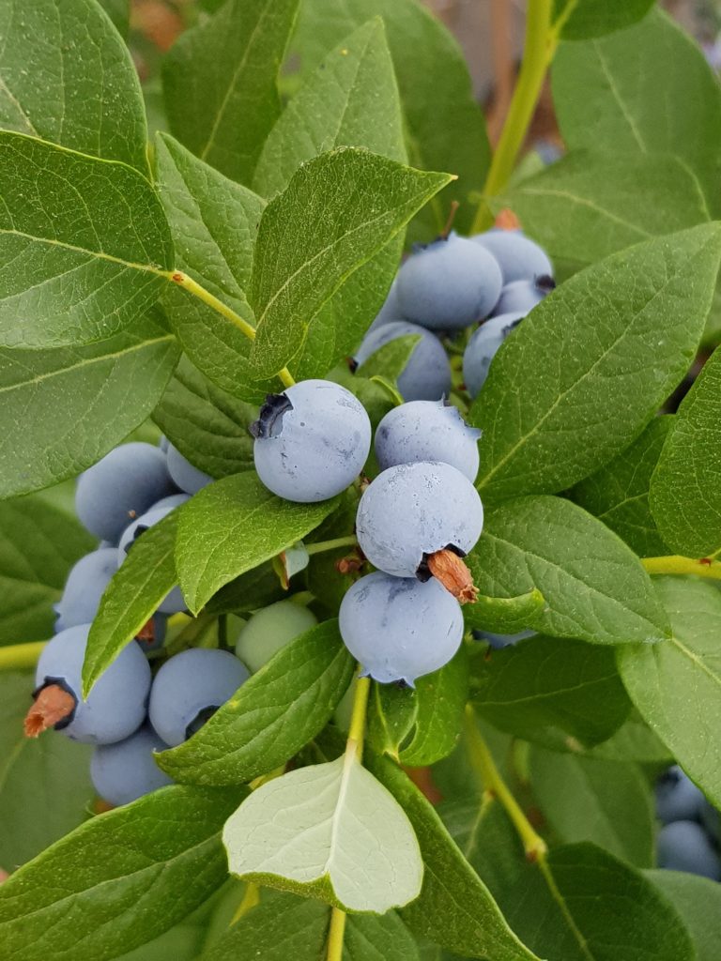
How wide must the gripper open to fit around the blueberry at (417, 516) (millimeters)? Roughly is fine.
15 mm
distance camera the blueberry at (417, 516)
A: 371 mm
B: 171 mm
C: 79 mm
B
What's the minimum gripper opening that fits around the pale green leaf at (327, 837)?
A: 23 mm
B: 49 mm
A
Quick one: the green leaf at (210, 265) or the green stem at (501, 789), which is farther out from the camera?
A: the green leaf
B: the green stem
B
